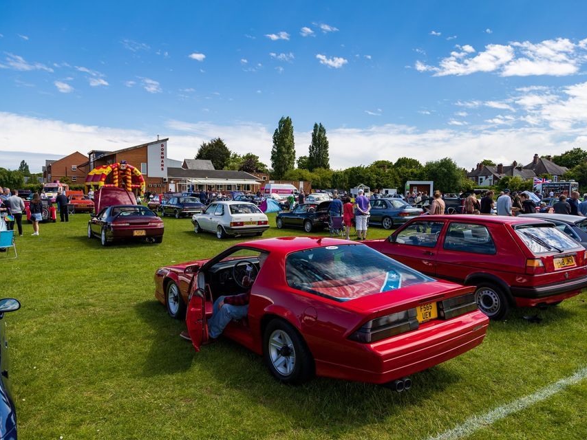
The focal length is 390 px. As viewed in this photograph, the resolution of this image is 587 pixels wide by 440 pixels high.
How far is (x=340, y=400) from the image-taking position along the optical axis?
342 cm

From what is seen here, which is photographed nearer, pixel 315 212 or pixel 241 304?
pixel 241 304

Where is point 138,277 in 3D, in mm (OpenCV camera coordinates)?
(-3287, 1220, 8170)

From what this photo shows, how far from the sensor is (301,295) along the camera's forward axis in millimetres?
3485

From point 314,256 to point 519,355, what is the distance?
102 inches

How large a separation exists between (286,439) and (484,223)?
167 inches

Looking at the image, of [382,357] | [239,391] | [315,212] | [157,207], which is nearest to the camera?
[382,357]

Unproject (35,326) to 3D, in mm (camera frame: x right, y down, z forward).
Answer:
(-3499, 1451, 5188)

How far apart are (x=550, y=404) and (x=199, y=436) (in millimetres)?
2974

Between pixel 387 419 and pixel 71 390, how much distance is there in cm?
288

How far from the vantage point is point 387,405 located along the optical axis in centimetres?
336

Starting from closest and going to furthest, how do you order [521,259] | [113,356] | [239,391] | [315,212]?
[239,391], [113,356], [521,259], [315,212]

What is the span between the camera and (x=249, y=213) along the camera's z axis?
14.8 metres

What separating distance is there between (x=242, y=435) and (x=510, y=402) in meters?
2.34

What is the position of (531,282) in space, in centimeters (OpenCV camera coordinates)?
(304, 80, 503)

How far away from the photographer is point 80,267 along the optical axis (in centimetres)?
917

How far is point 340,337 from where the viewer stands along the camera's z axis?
3.10 meters

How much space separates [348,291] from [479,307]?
10.3 ft

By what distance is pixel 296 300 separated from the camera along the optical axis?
3.50m

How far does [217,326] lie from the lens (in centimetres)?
431

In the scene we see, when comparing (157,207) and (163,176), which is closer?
(157,207)

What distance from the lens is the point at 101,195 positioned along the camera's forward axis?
17.7 metres

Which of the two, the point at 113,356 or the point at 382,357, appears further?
the point at 113,356
